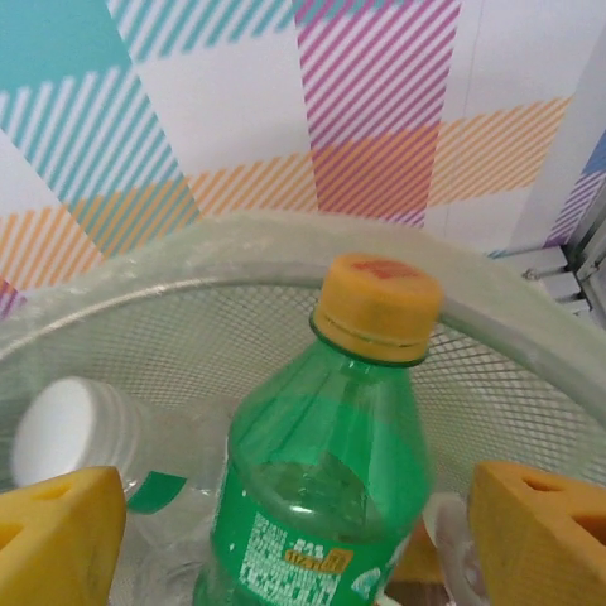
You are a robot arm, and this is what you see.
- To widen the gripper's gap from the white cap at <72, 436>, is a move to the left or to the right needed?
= right
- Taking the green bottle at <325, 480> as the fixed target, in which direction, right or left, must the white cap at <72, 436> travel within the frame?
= right
